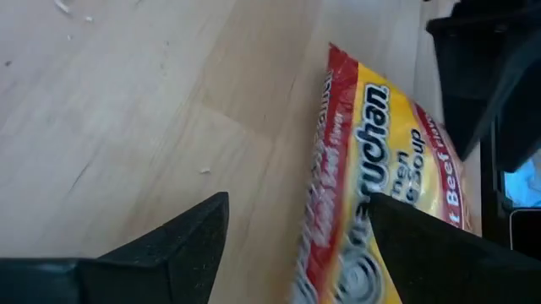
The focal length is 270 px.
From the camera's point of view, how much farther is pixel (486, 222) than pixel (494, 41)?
7.9cm.
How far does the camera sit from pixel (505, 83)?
13.7cm.
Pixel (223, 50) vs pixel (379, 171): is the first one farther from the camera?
Yes.
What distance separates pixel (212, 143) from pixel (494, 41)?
14.6cm.
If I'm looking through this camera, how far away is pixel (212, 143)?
12.6cm.
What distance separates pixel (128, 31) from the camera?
12.0cm.
